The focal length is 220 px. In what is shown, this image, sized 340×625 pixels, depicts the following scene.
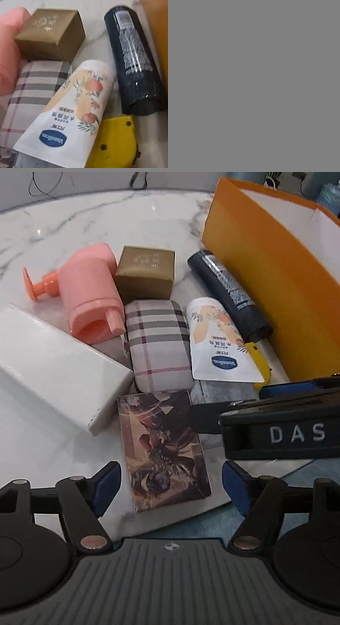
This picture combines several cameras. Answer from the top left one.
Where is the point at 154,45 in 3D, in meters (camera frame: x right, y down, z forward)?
(0.084, -0.047, 0.250)

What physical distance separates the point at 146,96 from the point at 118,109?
3.7cm

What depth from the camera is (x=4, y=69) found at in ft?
0.723

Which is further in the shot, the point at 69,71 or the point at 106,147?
the point at 69,71

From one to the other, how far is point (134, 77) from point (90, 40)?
0.100m

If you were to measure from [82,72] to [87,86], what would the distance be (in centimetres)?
2.1

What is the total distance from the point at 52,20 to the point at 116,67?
0.090 metres

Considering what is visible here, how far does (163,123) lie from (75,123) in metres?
0.090

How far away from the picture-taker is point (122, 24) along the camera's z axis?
9.41 inches

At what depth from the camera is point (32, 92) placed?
0.715 feet

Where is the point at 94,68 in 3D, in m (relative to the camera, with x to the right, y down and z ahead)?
(0.010, -0.014, 0.210)

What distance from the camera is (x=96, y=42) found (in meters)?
0.274

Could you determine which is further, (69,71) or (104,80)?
(69,71)

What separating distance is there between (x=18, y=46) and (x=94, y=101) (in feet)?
0.412

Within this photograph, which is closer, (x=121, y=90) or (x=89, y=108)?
(x=89, y=108)

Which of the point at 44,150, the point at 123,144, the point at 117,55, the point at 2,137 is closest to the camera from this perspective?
the point at 44,150

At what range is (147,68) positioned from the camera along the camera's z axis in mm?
201

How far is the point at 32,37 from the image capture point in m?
0.234

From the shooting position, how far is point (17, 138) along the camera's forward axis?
191 millimetres

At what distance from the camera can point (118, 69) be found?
0.218 m

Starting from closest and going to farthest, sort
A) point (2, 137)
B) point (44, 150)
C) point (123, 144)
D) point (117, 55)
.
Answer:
point (44, 150), point (123, 144), point (2, 137), point (117, 55)

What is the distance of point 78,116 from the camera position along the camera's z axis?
0.169m

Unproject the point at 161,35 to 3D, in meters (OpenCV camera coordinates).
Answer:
(0.078, -0.050, 0.210)
